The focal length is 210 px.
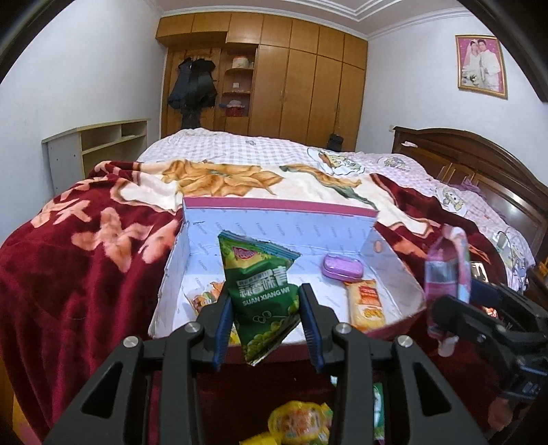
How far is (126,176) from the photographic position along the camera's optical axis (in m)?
0.474

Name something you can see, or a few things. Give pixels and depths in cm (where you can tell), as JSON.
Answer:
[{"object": "orange packet", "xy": [366, 301], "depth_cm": 21.1}, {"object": "green pea bag", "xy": [262, 291], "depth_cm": 10.0}, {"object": "white box", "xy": [274, 223], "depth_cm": 27.6}, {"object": "blanket", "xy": [69, 274]}, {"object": "bed", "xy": [86, 257], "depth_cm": 22.4}, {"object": "purple packet", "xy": [341, 268], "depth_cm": 26.2}]

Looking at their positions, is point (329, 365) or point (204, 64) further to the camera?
point (204, 64)

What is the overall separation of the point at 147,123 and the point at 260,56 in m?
1.676

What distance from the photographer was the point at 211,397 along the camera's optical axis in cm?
12.5

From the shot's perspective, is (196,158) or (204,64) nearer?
(196,158)

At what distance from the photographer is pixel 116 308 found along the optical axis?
0.581 ft

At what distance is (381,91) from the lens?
6.475 feet

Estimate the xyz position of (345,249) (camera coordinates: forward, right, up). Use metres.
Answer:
(0.317, 0.128, -0.025)

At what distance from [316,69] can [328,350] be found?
10.442 ft

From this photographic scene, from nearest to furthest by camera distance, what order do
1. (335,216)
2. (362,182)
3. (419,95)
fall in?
(335,216), (362,182), (419,95)

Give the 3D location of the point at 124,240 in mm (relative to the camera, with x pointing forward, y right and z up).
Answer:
(273, -218, -10)

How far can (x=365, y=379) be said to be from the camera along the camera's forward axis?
4.8 cm

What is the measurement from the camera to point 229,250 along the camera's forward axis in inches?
4.10

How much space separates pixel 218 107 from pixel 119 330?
332.0 cm

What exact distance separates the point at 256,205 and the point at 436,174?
1826 millimetres

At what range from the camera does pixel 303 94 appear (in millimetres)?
2356

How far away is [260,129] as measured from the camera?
2.588 meters
